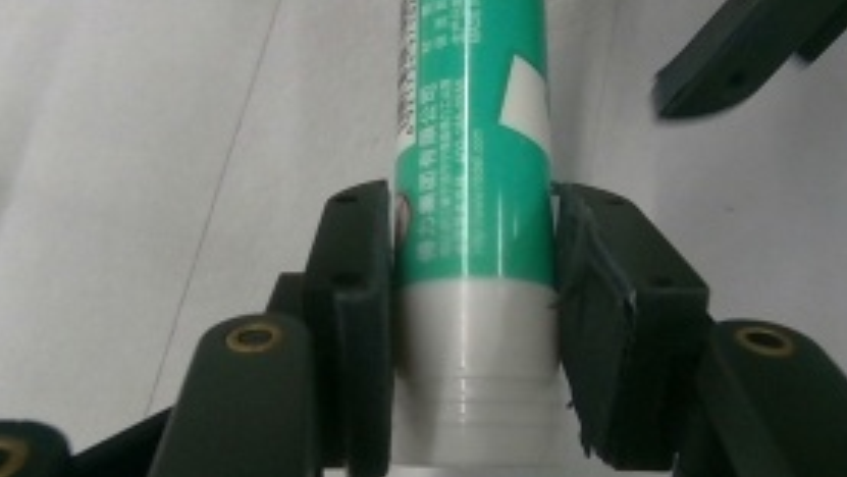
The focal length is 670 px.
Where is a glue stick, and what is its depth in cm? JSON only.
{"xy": [475, 224], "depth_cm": 8.6}
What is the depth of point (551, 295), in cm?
9.0
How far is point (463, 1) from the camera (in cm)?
9.2
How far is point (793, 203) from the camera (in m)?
0.16
